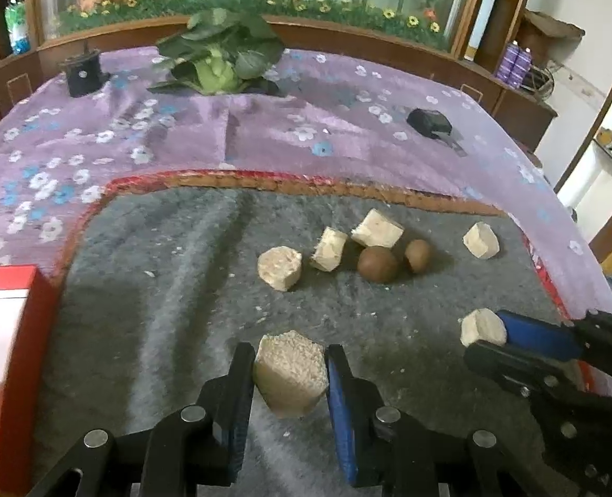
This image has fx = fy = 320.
Input: If I'm looking through this camera, how far away is pixel [326, 379]? Use cm. Just the number.
Output: 10
Input: Is it more than 10 cm from the camera to pixel [299, 127]? Return a boolean.
Output: True
Input: Which is nearest the camera out of pixel [127, 31] and pixel [222, 86]?
Output: pixel [222, 86]
Input: depth from camera for pixel [376, 290]
Use cm. Just the number.
Output: 20
Input: how far away is pixel [457, 462] from the camera in this shot
Use cm. Just the number.
Output: 6
